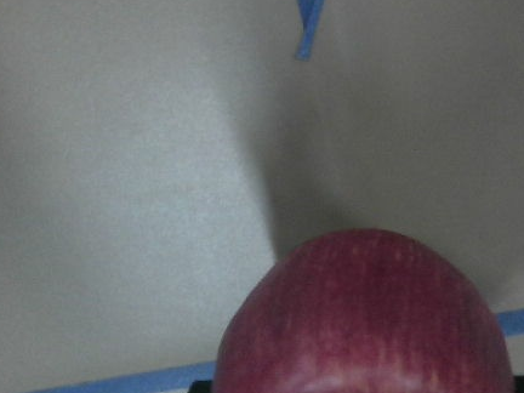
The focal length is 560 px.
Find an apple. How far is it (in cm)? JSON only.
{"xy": [364, 376], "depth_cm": 10.5}
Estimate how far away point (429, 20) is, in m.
0.149
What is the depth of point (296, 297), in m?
0.122
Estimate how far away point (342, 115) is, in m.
0.160
